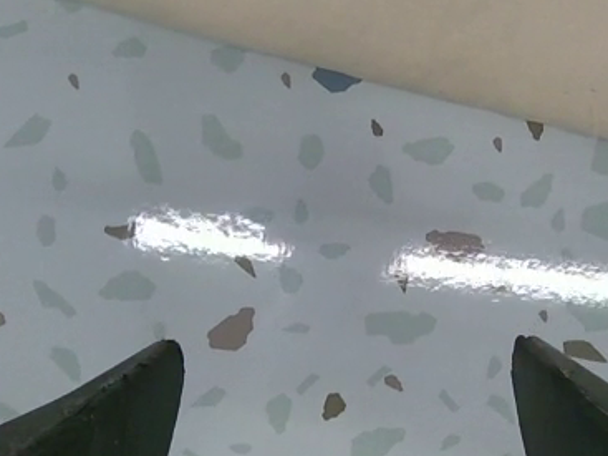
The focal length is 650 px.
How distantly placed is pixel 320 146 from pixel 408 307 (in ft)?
0.22

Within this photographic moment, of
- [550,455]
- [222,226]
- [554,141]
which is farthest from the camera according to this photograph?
[222,226]

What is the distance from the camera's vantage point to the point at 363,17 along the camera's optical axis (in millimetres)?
211

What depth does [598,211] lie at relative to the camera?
0.716 ft

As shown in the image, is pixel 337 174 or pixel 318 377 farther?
pixel 318 377

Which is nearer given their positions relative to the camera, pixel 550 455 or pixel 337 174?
pixel 550 455

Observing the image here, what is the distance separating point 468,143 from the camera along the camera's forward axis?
8.60 inches

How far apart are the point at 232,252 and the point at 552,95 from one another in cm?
12.5

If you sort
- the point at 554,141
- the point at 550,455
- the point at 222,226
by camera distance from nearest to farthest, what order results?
the point at 550,455 < the point at 554,141 < the point at 222,226

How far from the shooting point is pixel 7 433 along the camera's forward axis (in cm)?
9.6

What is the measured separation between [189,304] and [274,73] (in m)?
0.09

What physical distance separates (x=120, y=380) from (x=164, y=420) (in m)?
0.02

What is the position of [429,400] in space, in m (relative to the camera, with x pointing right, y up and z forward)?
(0.049, -0.067, 0.245)

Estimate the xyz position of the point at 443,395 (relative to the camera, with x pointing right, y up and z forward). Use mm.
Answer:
(54, -65, 244)

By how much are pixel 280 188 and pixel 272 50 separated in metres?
0.05

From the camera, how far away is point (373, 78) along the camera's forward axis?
0.22 metres

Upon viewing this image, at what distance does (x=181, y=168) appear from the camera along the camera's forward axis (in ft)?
0.77

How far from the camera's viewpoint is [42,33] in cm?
22.7

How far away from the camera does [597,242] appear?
0.726 feet

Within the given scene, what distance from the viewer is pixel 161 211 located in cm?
23.8

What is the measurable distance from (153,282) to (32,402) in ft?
0.24

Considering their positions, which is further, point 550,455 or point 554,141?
point 554,141

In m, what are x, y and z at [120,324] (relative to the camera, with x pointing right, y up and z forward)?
(-0.069, -0.036, 0.252)
